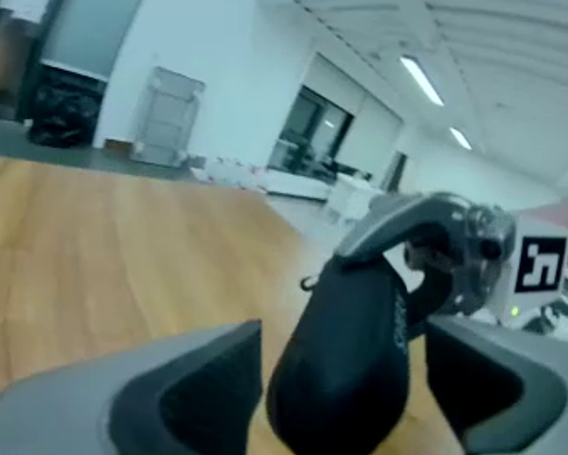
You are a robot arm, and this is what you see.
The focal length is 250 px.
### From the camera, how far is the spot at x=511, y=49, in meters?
1.253 meters

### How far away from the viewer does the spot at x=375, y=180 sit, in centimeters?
498.2 centimeters

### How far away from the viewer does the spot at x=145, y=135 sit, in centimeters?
258.7 centimeters

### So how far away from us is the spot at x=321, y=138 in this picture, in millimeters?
4238 millimeters

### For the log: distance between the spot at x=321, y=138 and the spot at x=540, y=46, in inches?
137.1 inches

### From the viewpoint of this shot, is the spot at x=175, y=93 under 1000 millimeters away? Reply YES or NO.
NO

